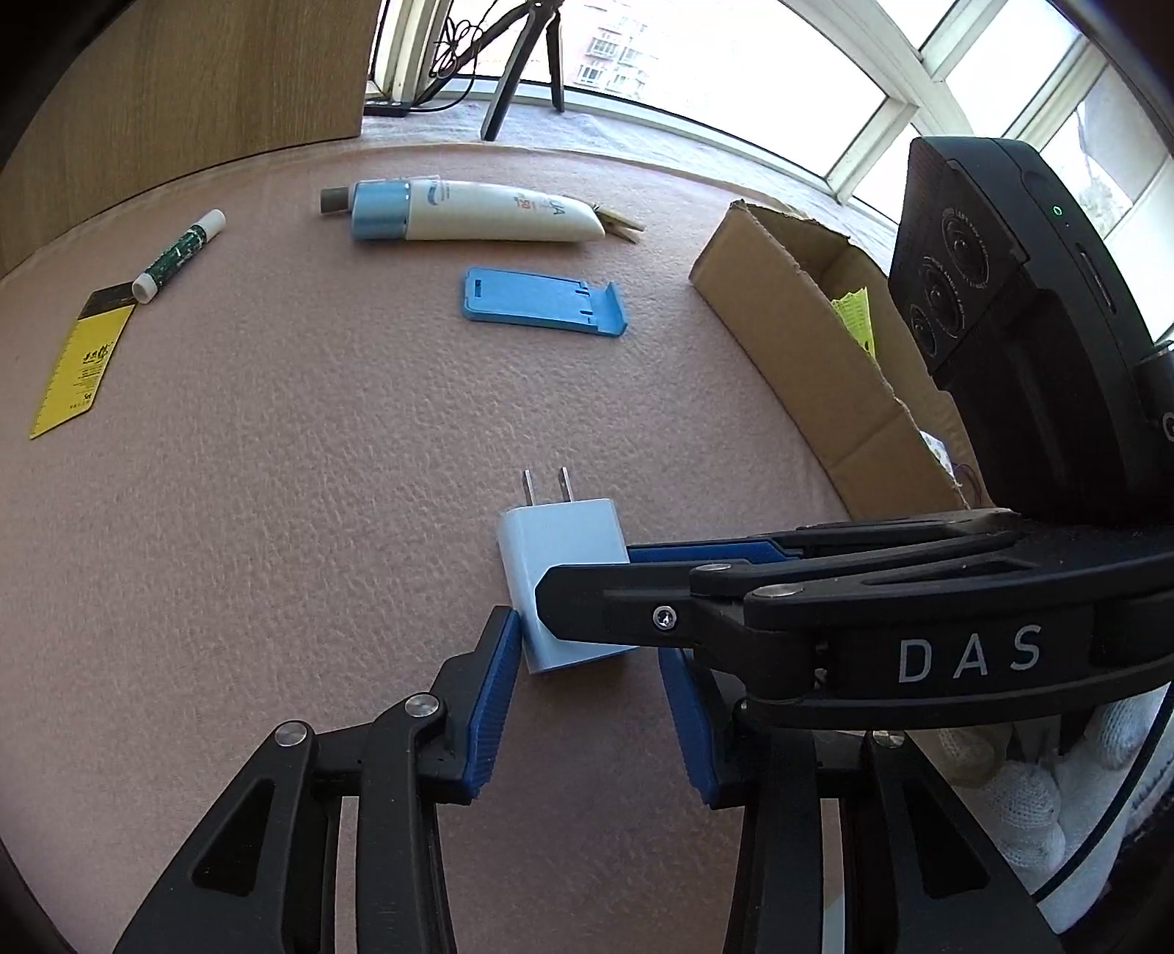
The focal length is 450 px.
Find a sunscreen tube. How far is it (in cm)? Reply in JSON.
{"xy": [417, 210], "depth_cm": 17.8}
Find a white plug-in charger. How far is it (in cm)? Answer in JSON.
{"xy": [540, 538], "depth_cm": 12.7}
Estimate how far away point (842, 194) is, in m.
0.723
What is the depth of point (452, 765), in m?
0.066
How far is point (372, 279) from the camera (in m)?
0.179
